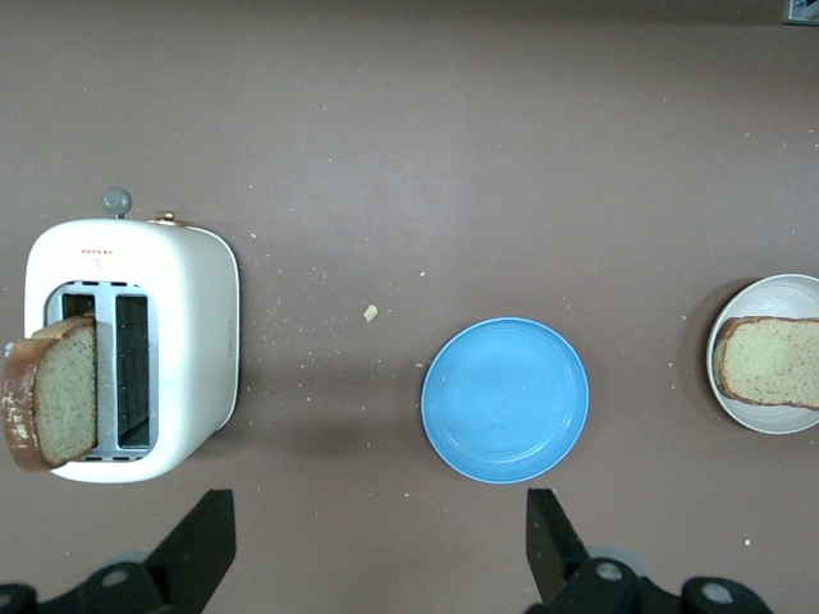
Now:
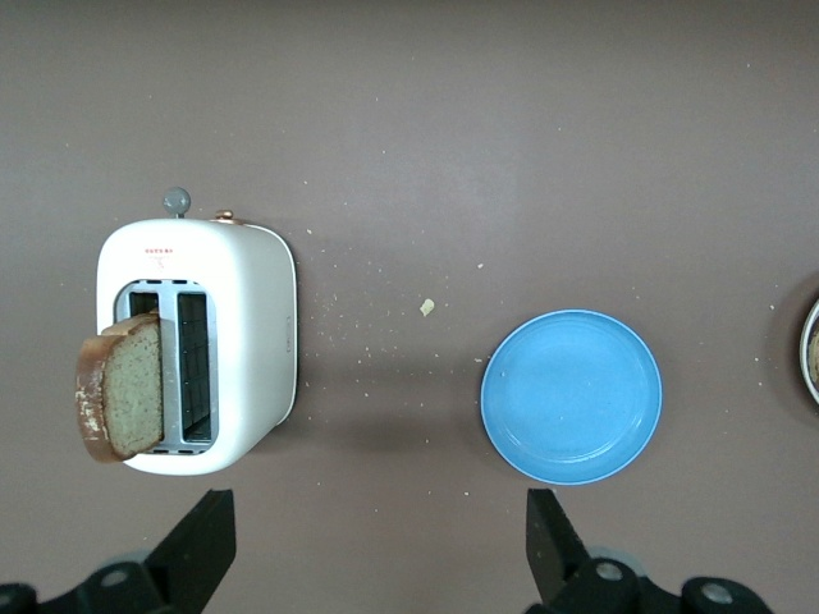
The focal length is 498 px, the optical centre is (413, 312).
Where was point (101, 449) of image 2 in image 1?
[30, 457]
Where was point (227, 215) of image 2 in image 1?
[168, 217]
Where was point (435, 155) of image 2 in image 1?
[381, 166]
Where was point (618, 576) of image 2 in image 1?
on the gripper
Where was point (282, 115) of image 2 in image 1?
[227, 118]
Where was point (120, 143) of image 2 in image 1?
[51, 137]
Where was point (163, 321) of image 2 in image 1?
[99, 324]
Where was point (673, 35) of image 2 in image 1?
[601, 66]
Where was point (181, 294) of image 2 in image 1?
[119, 297]
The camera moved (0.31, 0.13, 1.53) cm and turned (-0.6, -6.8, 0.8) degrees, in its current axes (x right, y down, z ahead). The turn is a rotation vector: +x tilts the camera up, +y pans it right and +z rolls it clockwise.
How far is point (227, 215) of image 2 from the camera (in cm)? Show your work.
Same point in image 1: (168, 217)
Lens distortion: small
Without the rotation = (168, 217) rotated by (0.6, 6.8, -0.8) degrees = (236, 219)
Parallax in x = 236 − 227 = 9 px, too small to triangulate
Depth ≈ 53.6 cm
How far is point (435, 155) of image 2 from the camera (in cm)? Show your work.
Same point in image 1: (381, 166)
Lens distortion: small
Without the rotation = (381, 166) rotated by (0.6, 6.8, -0.8) degrees = (438, 160)
Parallax in y = 160 − 155 = 5 px, too small to triangulate
Depth ≈ 54.3 cm
